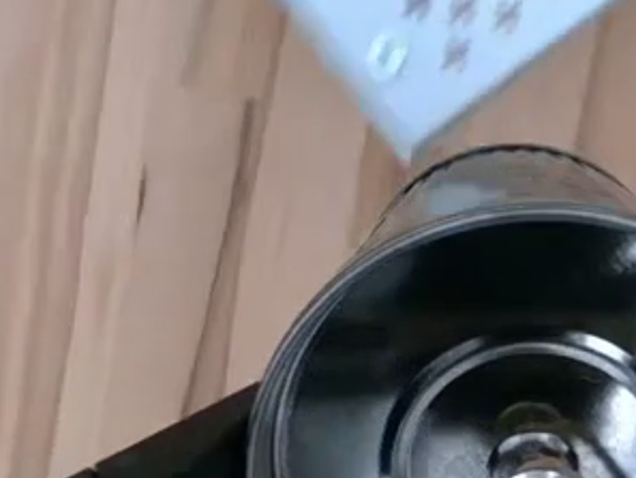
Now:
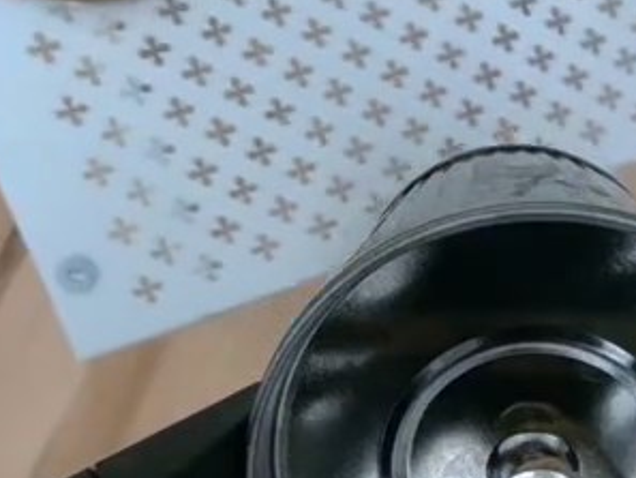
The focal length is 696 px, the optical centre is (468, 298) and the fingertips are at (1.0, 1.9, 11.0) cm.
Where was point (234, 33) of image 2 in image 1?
out of view
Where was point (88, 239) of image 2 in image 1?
[386, 20]
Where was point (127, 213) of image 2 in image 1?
out of view
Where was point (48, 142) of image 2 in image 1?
out of view
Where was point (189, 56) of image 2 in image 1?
out of view
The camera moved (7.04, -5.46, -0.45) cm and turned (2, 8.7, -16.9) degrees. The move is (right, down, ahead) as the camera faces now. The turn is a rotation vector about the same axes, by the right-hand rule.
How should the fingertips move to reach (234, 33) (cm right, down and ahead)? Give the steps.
In image 1: out of view, so can't triangulate
Depth ≈ 17.7 cm
Right of the camera = (x - centre x) * depth / focal length = (234 - 468) * 17.7 / 696 = -6.0 cm
Down from the camera = (y - centre y) * depth / focal length = (33 - 298) * 17.7 / 696 = -6.7 cm
From the fingertips = (right, down, depth) - fingertips = (-6.0, -6.7, 17.7) - (1.0, 1.9, 11.0) = (-7.0, -8.6, 6.7) cm
Is that point where the fingertips would close? no
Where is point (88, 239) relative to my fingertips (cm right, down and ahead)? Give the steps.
In image 1: (386, 20)
Lens distortion: small
Corrected for the turn = (386, 20) rotated by (-2, -8.7, 16.9) degrees = (362, 15)
Disparity in x = 362 - 88 = 274 px
Pixels from centre = 362 - 468 = -106 px
Depth = (focal length * move right - pixels from centre * move ahead) / disparity = (696 * 7.04 - (-106) * (-0.45)) / 274 = (4899.84 - 47.7) / 274 = 4852.14 / 274 = 17.7 cm
Right of the camera = (x - centre x) * depth / focal length = (88 - 468) * 17.7 / 696 = -9.7 cm
Down from the camera = (y - centre y) * depth / focal length = (239 - 298) * 17.7 / 696 = -1.5 cm
From the fingertips = (right, down, depth) - fingertips = (-9.7, -1.5, 17.7) - (1.0, 1.9, 11.0) = (-10.7, -3.4, 6.7) cm
Is that point where the fingertips would close? no
